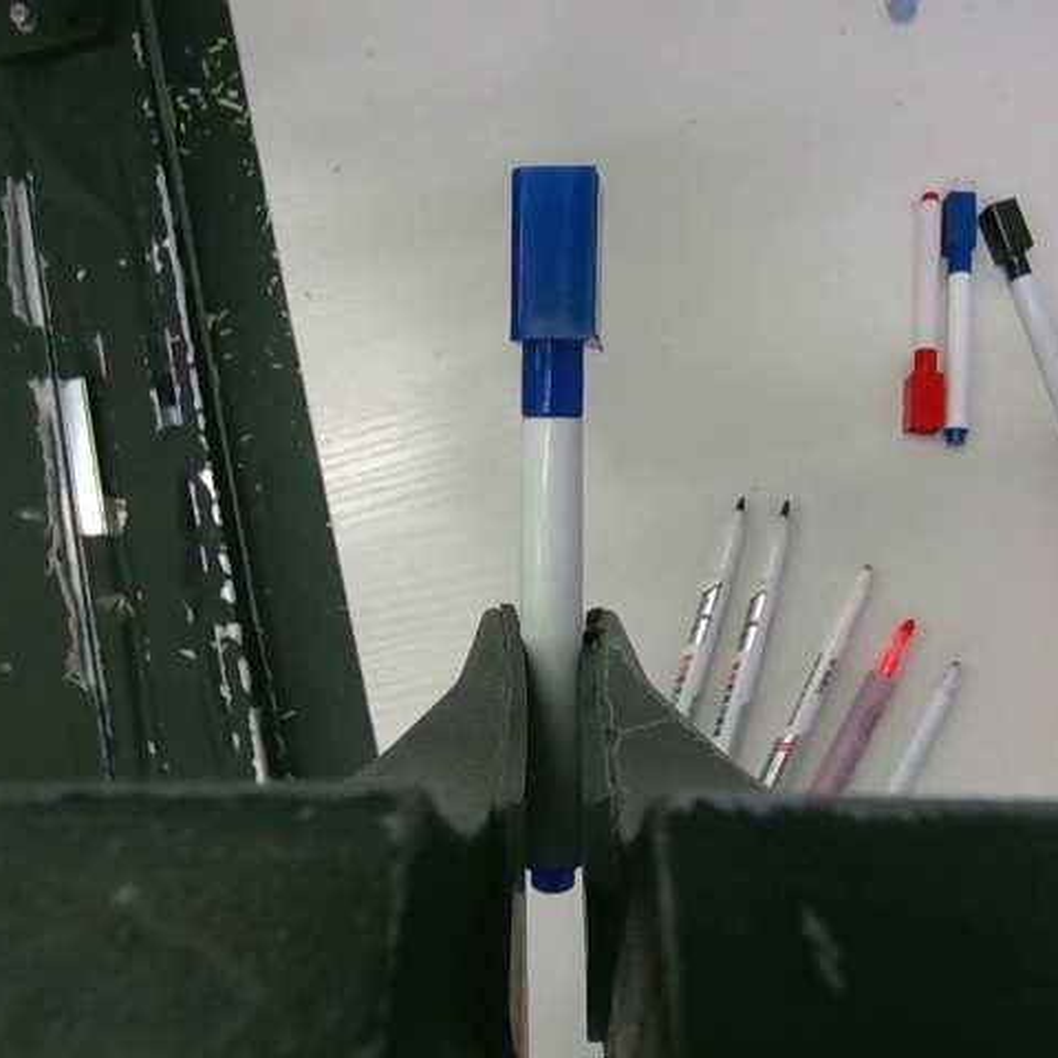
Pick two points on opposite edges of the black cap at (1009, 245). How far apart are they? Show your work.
Actual size ≈ 3.2 cm
Edge pixels: (994, 203), (1021, 275)
Size in the image = √((1021 - 994)² + (275 - 203)²) = 77 px
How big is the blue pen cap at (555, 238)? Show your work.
Actual size ≈ 2.3 cm
Edge pixels: (555, 166), (555, 340)
Size in the image = 340 - 166 = 174 px
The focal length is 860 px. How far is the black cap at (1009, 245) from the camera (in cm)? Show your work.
Depth = focal length × actual size / size in the image = 860 × 3.2 / 77 = 35.7 cm
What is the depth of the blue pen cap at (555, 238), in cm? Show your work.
Depth = focal length × actual size / size in the image = 860 × 2.3 / 174 = 11.4 cm
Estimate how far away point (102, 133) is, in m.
0.38
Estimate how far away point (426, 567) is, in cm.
34.9
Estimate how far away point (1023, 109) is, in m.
0.37
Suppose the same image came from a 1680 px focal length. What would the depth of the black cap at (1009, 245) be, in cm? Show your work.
Depth = focal length × actual size / size in the image = 1680 × 3.2 / 77 = 69.8 cm
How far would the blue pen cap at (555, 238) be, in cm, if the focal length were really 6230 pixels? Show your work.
Depth = focal length × actual size / size in the image = 6230 × 2.3 / 174 = 82.4 cm
